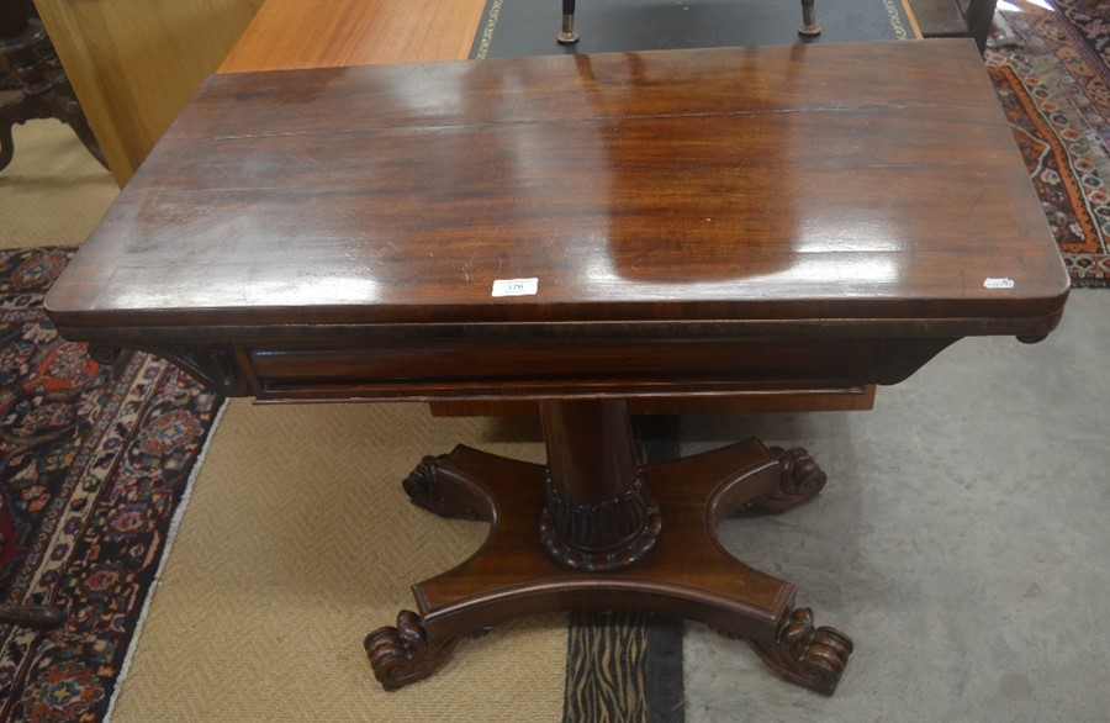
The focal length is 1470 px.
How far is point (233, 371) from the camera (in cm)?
138.5
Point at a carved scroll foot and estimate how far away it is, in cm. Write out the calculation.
Pixel: (807, 653)
Opposite edges: (750, 640), (846, 665)
Size in the image = √((846 - 750)² + (665 - 640)²) = 99 px
Real size ≈ 11.3 cm
Depth = focal length × real size / size in the image = 1470 × 11.3 / 99 = 167.8 cm
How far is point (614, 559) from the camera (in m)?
1.725
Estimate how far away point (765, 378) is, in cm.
134.9
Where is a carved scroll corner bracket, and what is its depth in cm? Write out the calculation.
Pixel: (209, 365)
Opposite edges: (152, 348), (249, 385)
Size in the image = √((249 - 152)² + (385 - 348)²) = 104 px
Real size ≈ 9.8 cm
Depth = focal length × real size / size in the image = 1470 × 9.8 / 104 = 138.5 cm
